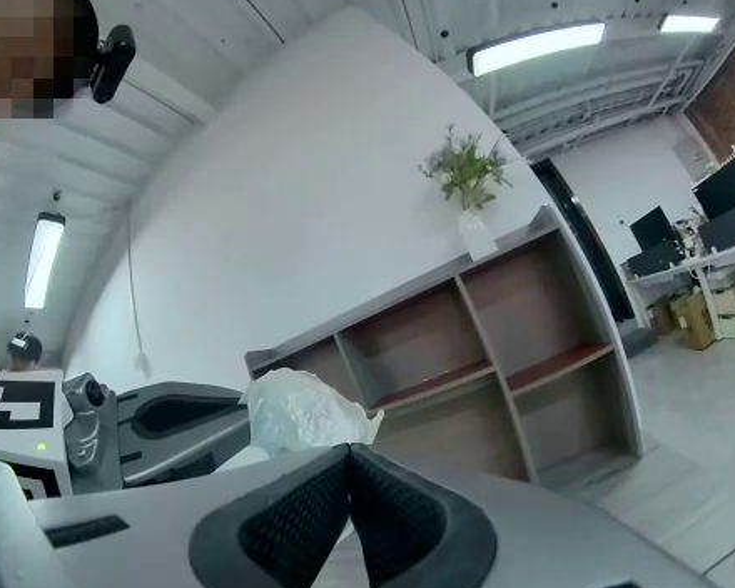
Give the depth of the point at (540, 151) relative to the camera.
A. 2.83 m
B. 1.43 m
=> A.
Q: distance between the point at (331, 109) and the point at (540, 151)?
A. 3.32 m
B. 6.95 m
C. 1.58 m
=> A.
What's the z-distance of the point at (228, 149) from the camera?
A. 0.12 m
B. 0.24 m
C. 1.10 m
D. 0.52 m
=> C.
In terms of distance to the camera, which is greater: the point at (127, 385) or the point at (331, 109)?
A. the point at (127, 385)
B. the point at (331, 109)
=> A.
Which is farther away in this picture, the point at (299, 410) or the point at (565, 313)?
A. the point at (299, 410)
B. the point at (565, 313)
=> B.
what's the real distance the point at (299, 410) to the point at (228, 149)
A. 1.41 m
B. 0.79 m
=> A.
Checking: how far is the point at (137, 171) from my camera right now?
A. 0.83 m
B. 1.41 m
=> B.
